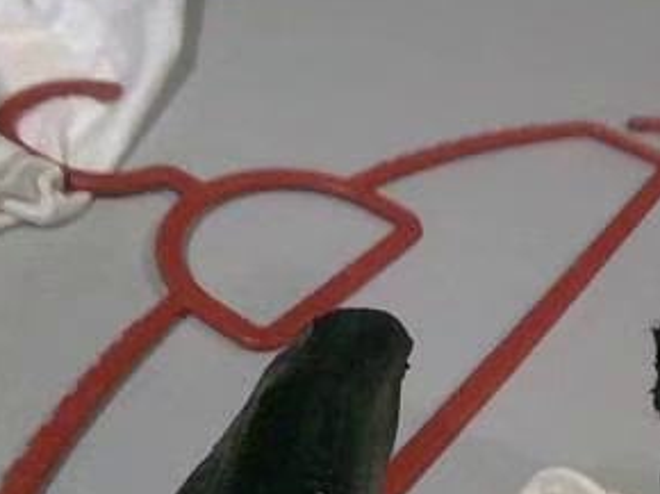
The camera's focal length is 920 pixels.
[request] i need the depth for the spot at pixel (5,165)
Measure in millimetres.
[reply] Approx. 297 mm.
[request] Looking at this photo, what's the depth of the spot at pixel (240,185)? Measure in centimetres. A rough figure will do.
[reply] Approx. 30 cm.
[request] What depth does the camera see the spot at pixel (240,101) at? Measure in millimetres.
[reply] Approx. 356 mm.
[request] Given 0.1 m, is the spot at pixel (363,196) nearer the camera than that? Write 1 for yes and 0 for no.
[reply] 0
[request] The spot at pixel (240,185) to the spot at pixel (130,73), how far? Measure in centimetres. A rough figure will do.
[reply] Approx. 9 cm.
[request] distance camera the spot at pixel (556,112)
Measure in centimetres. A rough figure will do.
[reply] Approx. 37 cm.
